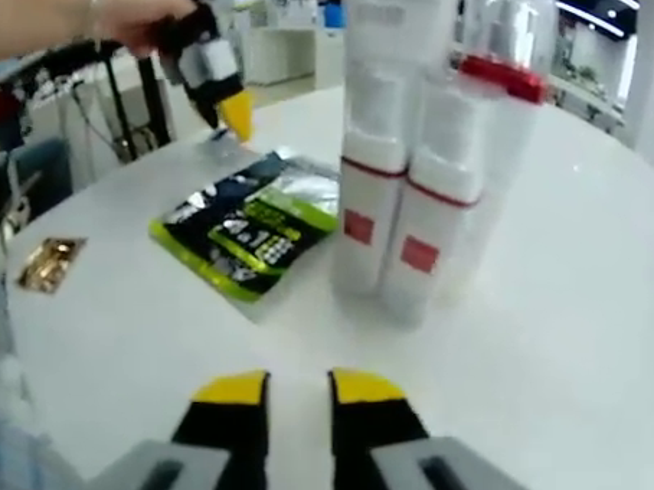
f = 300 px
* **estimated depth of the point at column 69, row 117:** 956 millimeters
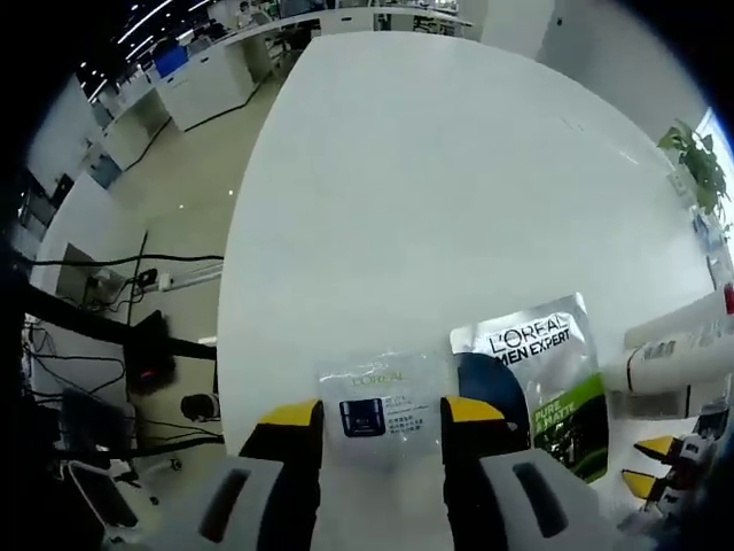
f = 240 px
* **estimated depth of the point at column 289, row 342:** 131 millimeters
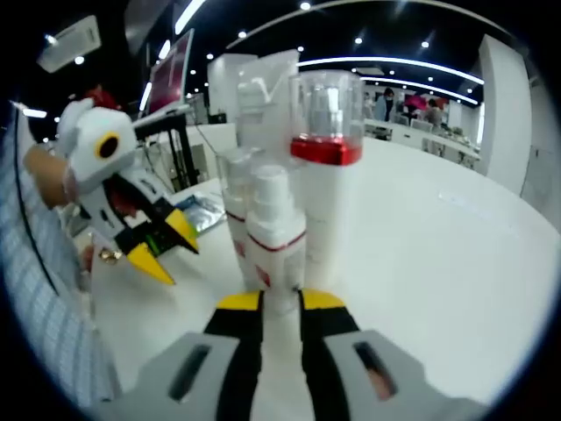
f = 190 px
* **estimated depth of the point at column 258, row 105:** 109 millimeters
